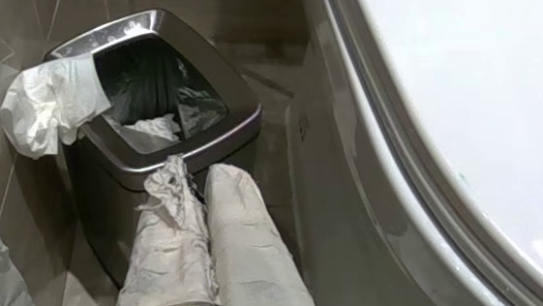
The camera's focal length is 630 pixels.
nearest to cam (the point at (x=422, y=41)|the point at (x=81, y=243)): The point at (x=422, y=41)
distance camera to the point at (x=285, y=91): 115cm
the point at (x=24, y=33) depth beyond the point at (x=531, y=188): 23cm
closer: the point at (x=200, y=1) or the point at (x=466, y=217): The point at (x=466, y=217)
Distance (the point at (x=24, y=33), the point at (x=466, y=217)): 47cm
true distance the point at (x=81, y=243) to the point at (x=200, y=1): 49cm
